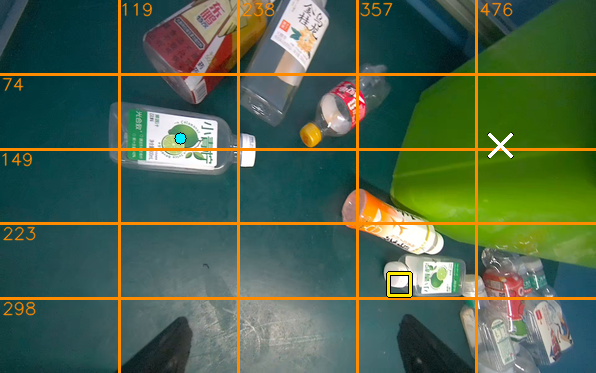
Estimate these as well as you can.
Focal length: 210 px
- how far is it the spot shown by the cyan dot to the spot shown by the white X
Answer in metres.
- approx 0.360 meters
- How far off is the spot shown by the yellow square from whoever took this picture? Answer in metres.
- Maybe 0.343 meters.
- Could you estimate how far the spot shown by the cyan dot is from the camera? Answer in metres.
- 0.244 meters.
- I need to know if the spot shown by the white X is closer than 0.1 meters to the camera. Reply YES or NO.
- NO
